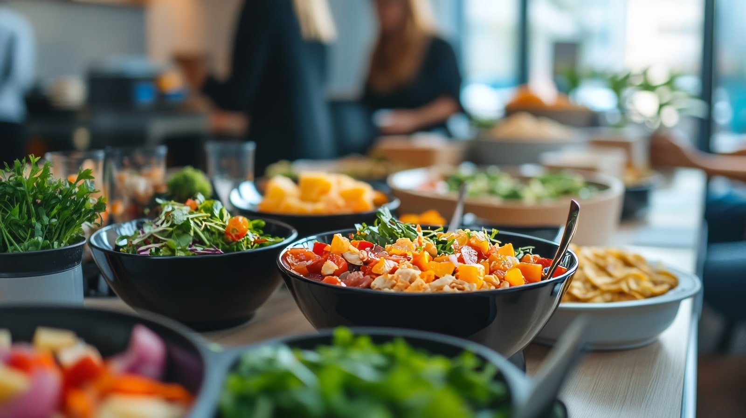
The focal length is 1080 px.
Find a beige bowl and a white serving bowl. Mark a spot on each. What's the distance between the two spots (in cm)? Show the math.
Beige bowl: pixel (518, 211), depth ≈ 151.4 cm
White serving bowl: pixel (623, 318), depth ≈ 106.8 cm
Offset in the image plane ≈ 11.4 cm
Depth offset = 151.4 − 106.8 = 44.6 cm
Total distance = √(offset in the image plane² + depth offset²) = √(11.4² + 44.6²) = 46.0 cm
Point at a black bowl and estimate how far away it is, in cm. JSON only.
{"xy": [438, 310], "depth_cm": 90.6}
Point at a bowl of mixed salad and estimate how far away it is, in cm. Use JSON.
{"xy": [427, 280], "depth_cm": 94.3}
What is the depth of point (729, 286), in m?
1.917
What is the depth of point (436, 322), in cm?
91.2
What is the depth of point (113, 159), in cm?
131.0
